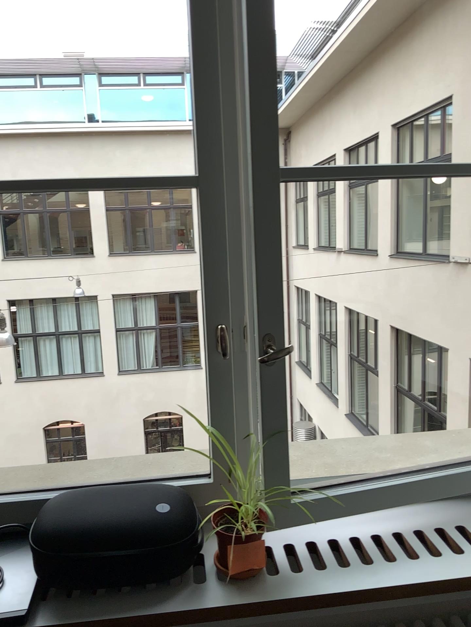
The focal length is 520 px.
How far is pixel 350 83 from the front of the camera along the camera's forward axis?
10.4ft

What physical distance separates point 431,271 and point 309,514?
1297 mm

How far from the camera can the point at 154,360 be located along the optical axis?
8.72 feet

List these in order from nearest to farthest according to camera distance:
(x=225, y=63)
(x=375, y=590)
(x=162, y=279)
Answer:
1. (x=375, y=590)
2. (x=225, y=63)
3. (x=162, y=279)

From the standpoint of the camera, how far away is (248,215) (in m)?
1.12

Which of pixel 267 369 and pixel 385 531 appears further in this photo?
pixel 385 531

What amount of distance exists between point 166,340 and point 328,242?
139cm

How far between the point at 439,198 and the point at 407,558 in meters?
1.44

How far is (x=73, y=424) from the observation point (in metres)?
2.43

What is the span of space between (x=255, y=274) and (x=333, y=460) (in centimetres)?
71

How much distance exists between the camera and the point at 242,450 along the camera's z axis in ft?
4.06

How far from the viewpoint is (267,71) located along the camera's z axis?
100 cm

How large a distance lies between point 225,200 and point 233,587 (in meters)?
0.80

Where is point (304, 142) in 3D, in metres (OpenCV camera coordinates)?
(0.48, -1.15, 3.62)

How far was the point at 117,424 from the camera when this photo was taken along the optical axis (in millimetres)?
2590

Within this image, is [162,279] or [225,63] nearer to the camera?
[225,63]

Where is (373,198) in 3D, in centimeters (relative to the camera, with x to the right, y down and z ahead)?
(82, -64, 307)

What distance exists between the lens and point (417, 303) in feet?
7.33

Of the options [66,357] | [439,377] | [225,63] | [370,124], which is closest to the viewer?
[225,63]

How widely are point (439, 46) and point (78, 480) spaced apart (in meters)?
2.12

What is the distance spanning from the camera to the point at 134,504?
1.05 metres

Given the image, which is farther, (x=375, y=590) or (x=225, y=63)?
(x=225, y=63)

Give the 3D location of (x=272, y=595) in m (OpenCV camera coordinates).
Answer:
(0.07, 0.55, 0.99)
